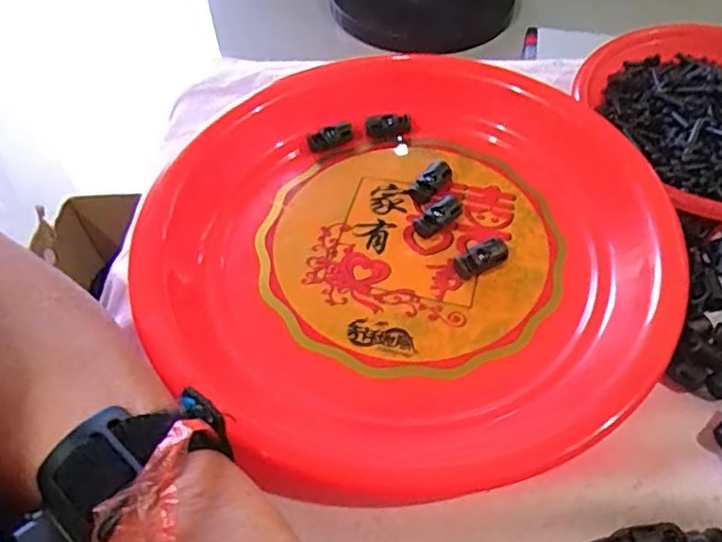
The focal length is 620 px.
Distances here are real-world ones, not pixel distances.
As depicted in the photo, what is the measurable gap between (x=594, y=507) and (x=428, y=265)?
0.13 meters

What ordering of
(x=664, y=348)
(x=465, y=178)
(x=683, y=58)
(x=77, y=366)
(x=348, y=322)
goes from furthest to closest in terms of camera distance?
1. (x=683, y=58)
2. (x=465, y=178)
3. (x=348, y=322)
4. (x=664, y=348)
5. (x=77, y=366)

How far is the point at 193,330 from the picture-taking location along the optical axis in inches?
11.66

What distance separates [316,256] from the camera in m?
0.32

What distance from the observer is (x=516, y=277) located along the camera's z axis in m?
0.31

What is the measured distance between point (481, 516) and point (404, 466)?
3.6cm

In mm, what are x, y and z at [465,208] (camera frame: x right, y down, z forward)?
(57, -34, 333)

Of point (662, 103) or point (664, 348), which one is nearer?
point (664, 348)

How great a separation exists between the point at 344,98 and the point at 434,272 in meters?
0.13

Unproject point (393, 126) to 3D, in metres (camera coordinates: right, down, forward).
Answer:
(0.020, -0.087, 0.371)

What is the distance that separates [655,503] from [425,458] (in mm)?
93

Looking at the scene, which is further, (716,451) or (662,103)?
(662,103)

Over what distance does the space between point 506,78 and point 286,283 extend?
0.19m

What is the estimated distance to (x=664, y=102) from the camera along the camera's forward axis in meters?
0.36

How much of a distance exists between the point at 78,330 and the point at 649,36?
0.37m

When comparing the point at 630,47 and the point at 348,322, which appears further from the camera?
the point at 630,47

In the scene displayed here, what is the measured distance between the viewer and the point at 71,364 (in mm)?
234

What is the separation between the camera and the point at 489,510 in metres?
0.24

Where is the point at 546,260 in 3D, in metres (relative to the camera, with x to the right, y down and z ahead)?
(0.097, -0.006, 0.316)

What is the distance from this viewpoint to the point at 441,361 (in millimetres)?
284

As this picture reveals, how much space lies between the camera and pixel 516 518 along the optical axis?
0.24m

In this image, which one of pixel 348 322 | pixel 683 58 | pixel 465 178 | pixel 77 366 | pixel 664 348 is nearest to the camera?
pixel 77 366

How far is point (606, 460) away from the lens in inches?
9.78
